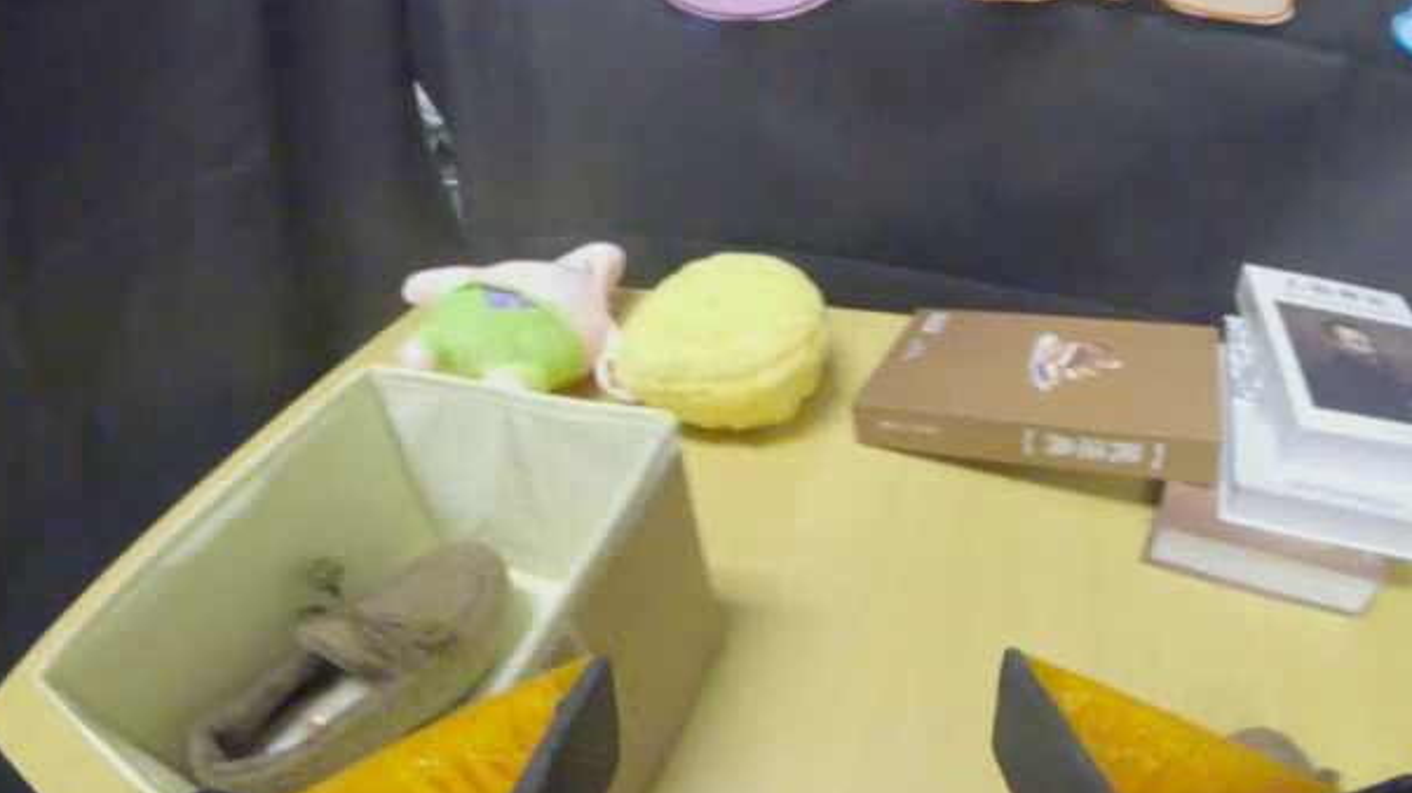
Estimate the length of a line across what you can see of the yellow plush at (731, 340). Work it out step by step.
Physical size ≈ 15.3 cm
Edges: (641, 303), (819, 377)
Size in pixels = sqrt((819 - 641)^2 + (377 - 303)^2) = 193 px
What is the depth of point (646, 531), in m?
0.307
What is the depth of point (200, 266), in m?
0.592
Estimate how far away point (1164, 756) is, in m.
0.098
